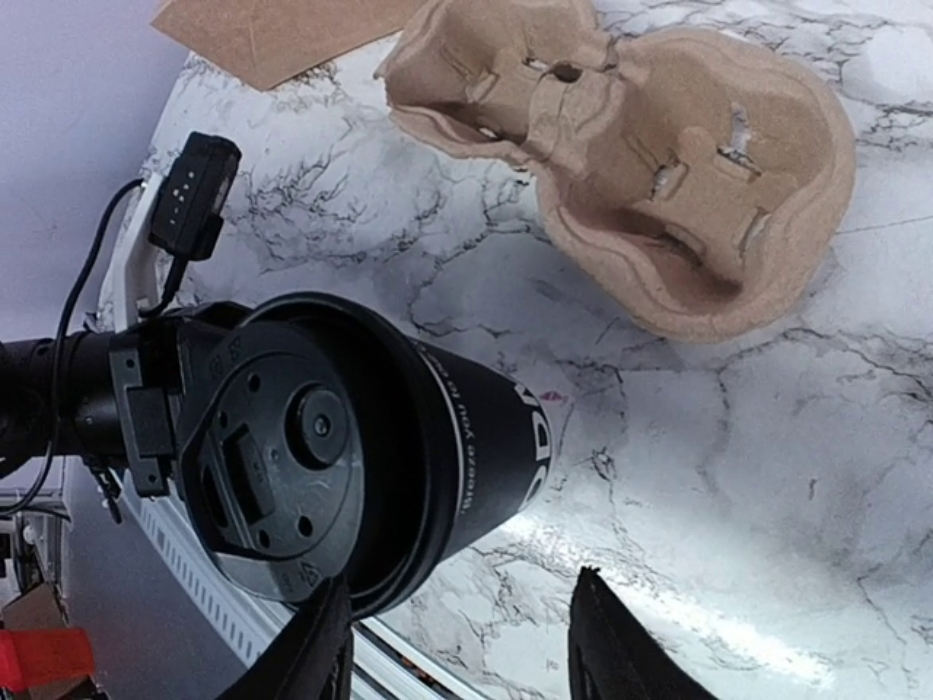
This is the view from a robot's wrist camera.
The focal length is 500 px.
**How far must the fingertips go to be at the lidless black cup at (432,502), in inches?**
0.9

